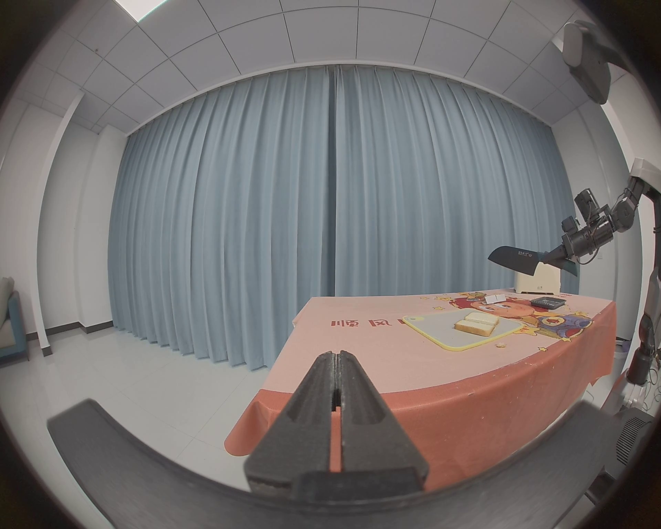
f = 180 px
[request] Tell me the distance from the viewpoint to the spot at (222, 393).
(a) 1.65 metres
(b) 4.98 metres
(c) 0.95 metres
(d) 2.86 metres
[reply] (c) 0.95 metres
[request] From the camera, how far is the spot at (231, 217)?
(a) 2.78 metres
(b) 6.03 metres
(c) 1.28 metres
(d) 0.59 metres
[reply] (c) 1.28 metres
[request] does the camera sit more than 2 metres from the spot at (428, 268)
(a) Yes
(b) No
[reply] (b) No
[request] What is the true 3D distance from the spot at (230, 168) to the spot at (428, 268)?
(a) 2.72 metres
(b) 1.72 metres
[reply] (b) 1.72 metres
[request] Between the spot at (231, 217) and the spot at (222, 393), what's the distance?
(a) 1.31 metres
(b) 1.83 metres
(c) 0.93 metres
[reply] (a) 1.31 metres
[request] How far is the spot at (261, 319) located from the spot at (321, 328)?
(a) 1.83 metres
(b) 1.09 metres
[reply] (b) 1.09 metres
[request] Depth estimate for the spot at (261, 319), please.
(a) 1.32 metres
(b) 2.82 metres
[reply] (a) 1.32 metres
[request] Say the depth of the spot at (347, 195).
(a) 0.77 metres
(b) 1.21 metres
[reply] (b) 1.21 metres
